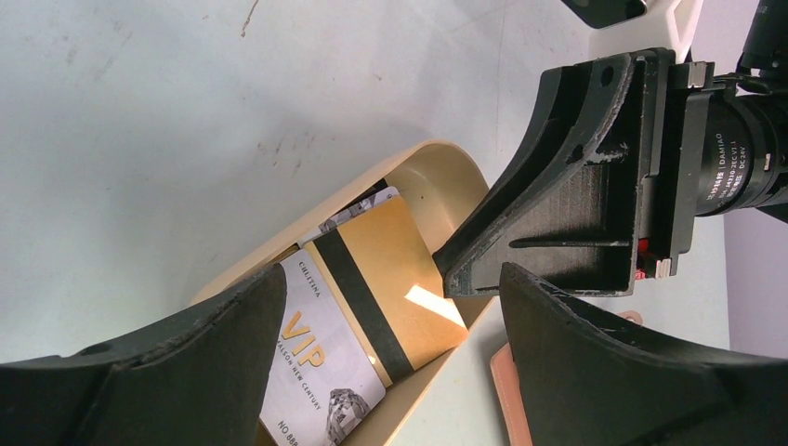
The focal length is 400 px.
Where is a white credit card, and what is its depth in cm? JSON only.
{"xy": [389, 192], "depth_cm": 20.2}
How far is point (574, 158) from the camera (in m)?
0.16
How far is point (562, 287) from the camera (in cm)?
17.9
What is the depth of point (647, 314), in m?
0.47
